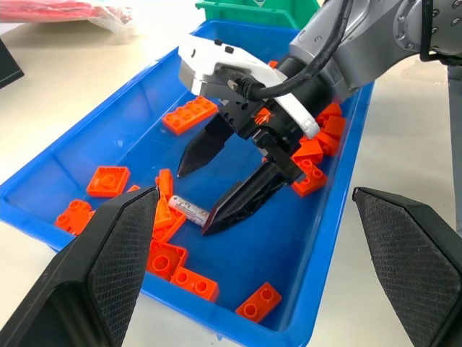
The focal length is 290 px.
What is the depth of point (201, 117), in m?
0.31
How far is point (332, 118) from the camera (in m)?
0.29
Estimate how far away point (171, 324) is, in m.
0.18
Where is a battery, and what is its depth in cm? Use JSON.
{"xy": [189, 210], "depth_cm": 22.5}
